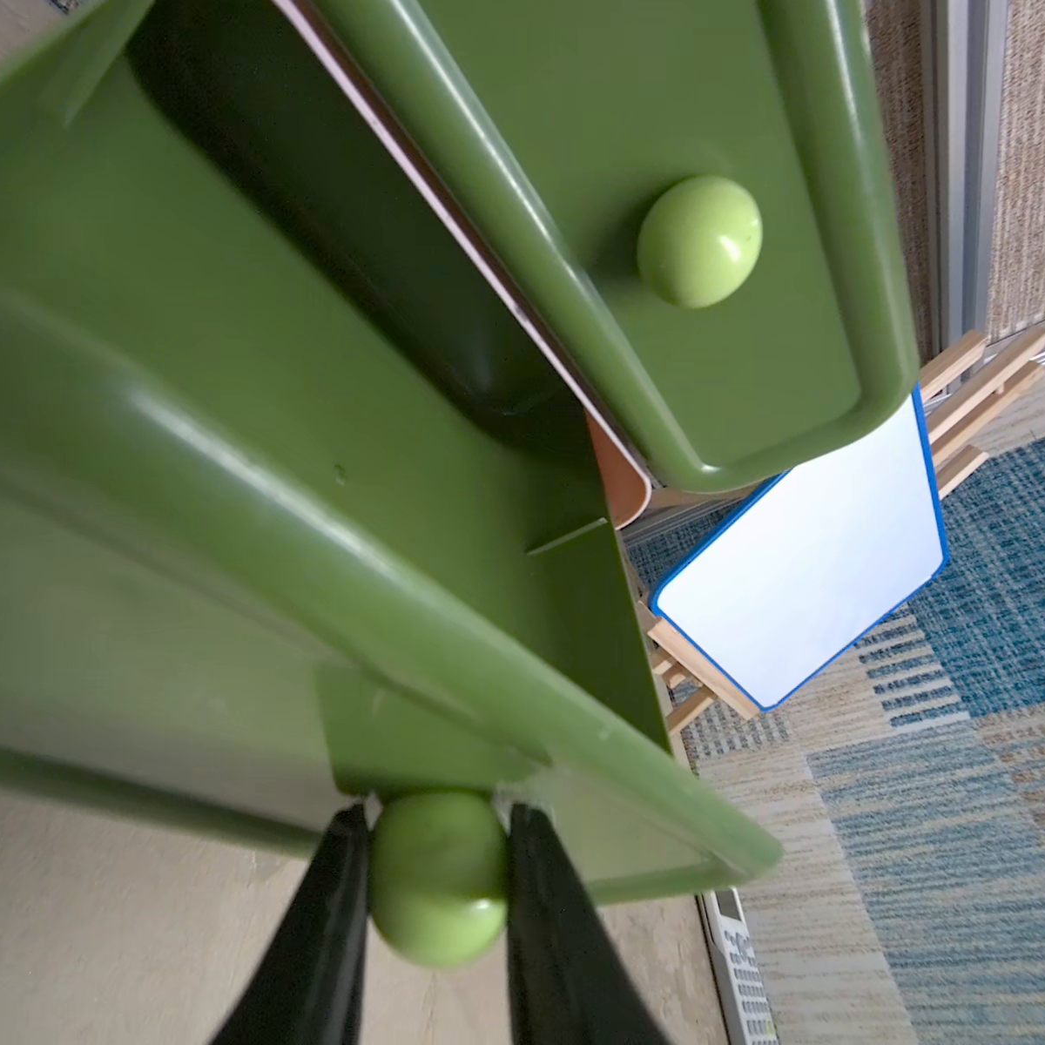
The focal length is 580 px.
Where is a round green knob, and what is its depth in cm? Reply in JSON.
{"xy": [700, 233], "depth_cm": 11.3}
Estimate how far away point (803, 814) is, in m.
0.592
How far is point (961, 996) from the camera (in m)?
0.485
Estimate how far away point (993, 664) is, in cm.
54.3
